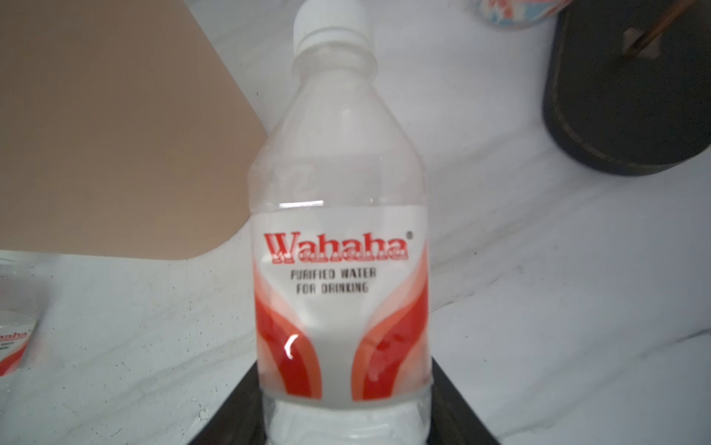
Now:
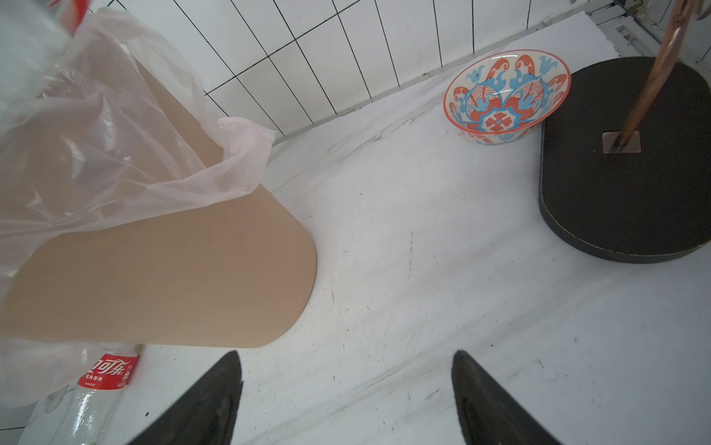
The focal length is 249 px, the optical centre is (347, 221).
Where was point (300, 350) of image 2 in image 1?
[247, 259]
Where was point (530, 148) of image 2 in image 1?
[542, 41]
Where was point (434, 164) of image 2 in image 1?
[429, 44]
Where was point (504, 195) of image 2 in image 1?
[506, 93]
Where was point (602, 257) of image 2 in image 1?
[596, 167]
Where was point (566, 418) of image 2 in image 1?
[537, 317]
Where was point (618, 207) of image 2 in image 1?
[626, 115]
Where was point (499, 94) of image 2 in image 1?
out of view
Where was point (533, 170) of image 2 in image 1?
[541, 68]
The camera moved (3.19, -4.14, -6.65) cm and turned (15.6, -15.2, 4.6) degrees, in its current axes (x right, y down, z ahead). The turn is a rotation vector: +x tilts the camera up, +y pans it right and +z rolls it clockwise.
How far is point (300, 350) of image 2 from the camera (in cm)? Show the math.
Same point in image 1: (247, 259)
Lens distortion: small, but non-square pixels can throw off triangulation
Depth by eye ≈ 31.4 cm
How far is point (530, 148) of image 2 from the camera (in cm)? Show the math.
Same point in image 1: (542, 41)
Lens distortion: small, but non-square pixels can throw off triangulation
Depth by eye ≈ 30.2 cm
